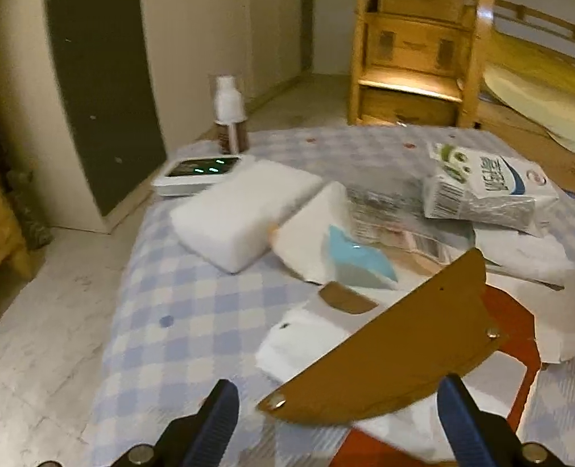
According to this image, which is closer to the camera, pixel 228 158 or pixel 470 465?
pixel 470 465

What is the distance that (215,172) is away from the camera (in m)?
0.32

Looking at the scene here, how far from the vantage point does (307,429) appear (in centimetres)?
14.2

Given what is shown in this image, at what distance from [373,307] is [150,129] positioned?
118.2cm

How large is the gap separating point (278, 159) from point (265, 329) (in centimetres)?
21.9

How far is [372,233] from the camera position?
222mm

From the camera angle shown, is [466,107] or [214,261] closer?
[214,261]

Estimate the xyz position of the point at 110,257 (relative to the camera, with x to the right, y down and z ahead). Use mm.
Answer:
(-534, 50, 962)

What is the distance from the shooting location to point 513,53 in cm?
165.5

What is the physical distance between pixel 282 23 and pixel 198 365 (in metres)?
2.23

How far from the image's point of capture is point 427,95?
3.949 ft

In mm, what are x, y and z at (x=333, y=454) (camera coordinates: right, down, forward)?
(18, 96, 130)

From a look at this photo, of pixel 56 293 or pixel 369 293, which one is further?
pixel 56 293

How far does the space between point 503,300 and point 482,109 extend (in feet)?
4.03

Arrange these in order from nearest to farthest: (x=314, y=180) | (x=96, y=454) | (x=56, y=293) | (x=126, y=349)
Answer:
(x=96, y=454) → (x=126, y=349) → (x=314, y=180) → (x=56, y=293)

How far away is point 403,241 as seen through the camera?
0.22m

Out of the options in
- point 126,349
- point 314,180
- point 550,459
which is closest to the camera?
point 550,459

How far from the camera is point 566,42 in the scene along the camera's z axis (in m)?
1.70

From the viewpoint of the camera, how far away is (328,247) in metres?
0.22

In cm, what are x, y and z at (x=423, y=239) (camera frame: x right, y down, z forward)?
(9.3, 0.2, 22.8)

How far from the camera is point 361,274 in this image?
0.709 feet

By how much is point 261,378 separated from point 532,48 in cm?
268.9

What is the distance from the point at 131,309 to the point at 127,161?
1008 millimetres
